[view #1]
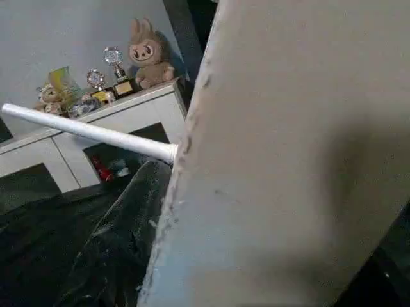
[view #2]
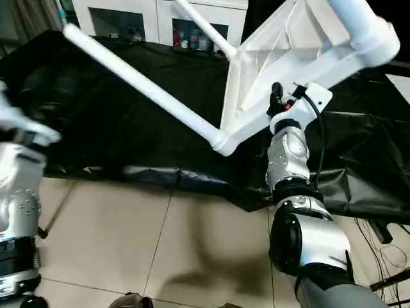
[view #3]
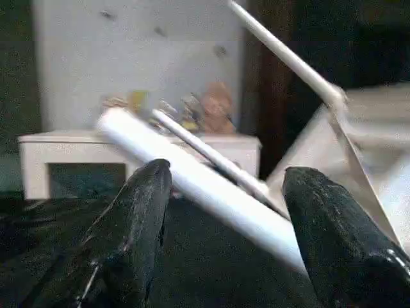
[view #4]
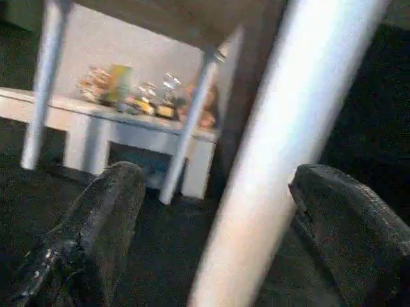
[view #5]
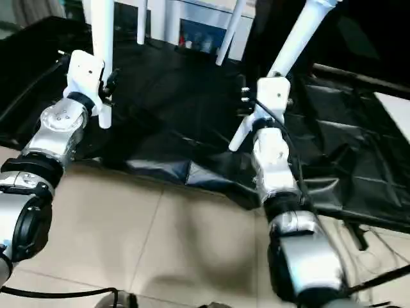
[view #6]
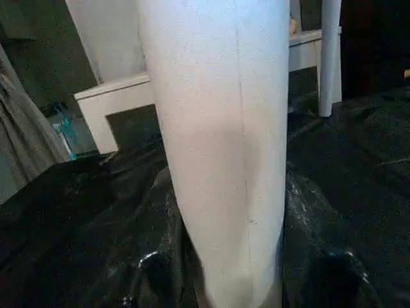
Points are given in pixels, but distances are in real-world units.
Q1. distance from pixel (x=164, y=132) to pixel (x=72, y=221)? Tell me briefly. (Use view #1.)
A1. Roughly 28.3 cm.

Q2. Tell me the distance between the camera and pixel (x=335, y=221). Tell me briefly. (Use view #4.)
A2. Pixel (x=335, y=221) sits about 8.9 cm away.

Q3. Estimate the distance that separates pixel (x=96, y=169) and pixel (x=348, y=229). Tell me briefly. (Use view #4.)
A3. Around 66.6 cm, point to point.

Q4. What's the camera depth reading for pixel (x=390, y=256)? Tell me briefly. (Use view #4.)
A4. Roughly 6.6 cm.

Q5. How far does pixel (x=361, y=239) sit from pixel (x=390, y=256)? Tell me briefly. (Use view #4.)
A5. Close to 1.1 cm.

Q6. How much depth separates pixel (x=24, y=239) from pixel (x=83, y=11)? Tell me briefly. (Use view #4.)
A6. 59.1 cm more distance.

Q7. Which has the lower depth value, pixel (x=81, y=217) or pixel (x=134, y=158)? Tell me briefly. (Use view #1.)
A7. I'd say pixel (x=81, y=217).

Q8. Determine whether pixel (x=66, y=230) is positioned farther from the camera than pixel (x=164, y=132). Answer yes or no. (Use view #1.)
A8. No

